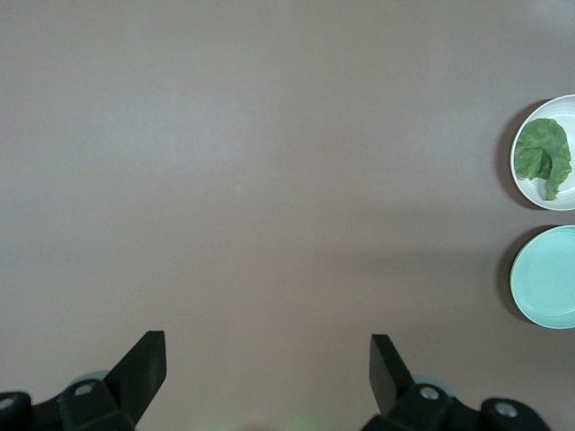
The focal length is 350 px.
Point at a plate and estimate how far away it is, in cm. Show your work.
Position in the image: (544, 267)
Edge pixels: (542, 233), (542, 325)
Span in pixels = 325 - 233 = 92 px
Real span: about 17.5 cm
Distance from the camera = focal length * real span / span in pixels = 350 * 17.5 / 92 = 66.6 cm
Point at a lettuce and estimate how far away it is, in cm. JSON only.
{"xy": [542, 148], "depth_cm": 60.6}
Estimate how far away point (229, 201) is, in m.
0.64
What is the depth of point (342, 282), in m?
0.67
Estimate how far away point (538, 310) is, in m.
0.66
